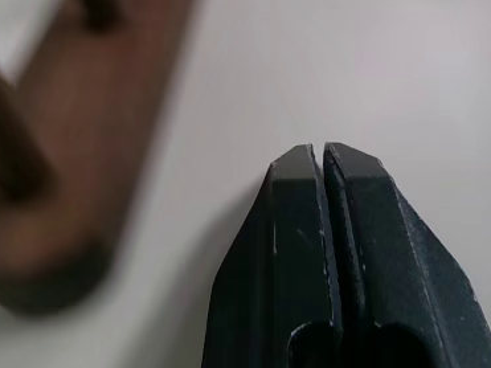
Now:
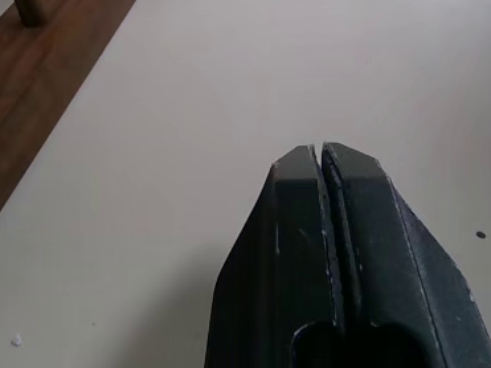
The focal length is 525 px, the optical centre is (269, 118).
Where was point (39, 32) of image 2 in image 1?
moved
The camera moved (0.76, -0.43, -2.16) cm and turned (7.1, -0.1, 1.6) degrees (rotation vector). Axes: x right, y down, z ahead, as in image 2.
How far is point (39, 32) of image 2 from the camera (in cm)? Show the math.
Match in image 1: it moved, so can't triangulate
Depth ~ 14.7 cm
